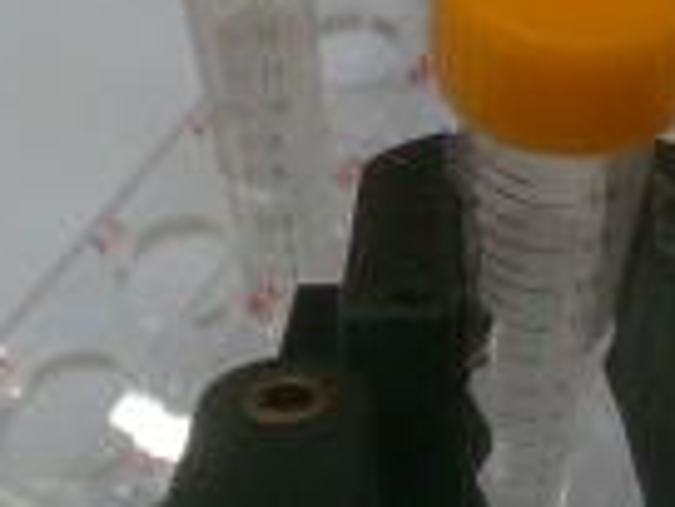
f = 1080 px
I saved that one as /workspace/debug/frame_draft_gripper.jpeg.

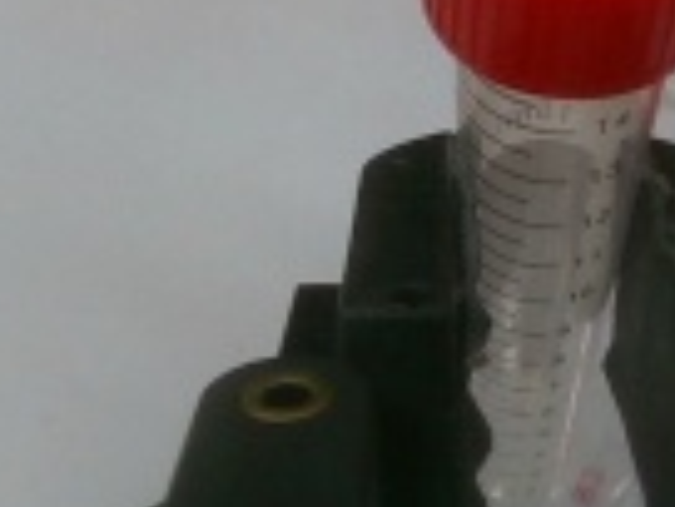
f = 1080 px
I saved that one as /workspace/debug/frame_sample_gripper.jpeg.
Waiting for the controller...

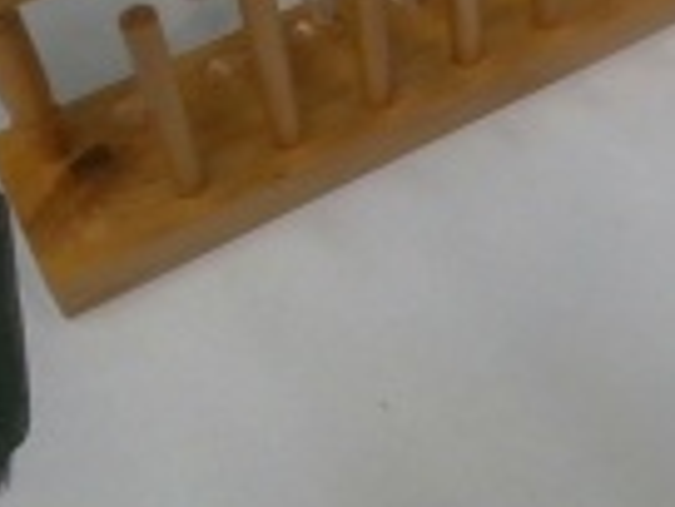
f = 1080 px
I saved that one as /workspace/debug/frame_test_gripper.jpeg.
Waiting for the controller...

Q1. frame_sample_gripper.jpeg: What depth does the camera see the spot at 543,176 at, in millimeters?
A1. 69 millimeters

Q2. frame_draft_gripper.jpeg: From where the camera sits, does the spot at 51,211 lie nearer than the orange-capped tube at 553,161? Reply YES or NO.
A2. NO

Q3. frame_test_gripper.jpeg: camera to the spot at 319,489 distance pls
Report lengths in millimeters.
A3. 257 millimeters

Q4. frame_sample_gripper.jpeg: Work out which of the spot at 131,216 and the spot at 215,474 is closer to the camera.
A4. the spot at 215,474

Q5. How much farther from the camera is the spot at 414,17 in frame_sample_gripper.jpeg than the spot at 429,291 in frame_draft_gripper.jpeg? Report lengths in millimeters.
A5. 237 millimeters

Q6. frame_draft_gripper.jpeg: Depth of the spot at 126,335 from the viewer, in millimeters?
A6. 142 millimeters

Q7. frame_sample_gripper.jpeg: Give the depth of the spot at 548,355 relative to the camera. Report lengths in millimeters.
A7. 89 millimeters

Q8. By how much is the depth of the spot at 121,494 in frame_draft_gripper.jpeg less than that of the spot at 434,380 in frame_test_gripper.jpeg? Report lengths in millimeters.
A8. 141 millimeters

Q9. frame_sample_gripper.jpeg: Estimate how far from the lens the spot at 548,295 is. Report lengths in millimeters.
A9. 83 millimeters

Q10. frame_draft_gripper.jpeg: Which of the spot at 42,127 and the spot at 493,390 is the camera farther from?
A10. the spot at 42,127

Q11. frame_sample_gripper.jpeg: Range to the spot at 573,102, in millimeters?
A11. 61 millimeters

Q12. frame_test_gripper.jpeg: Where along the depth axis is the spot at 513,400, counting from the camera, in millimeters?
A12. 263 millimeters

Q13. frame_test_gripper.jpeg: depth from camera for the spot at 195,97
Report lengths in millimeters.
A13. 329 millimeters

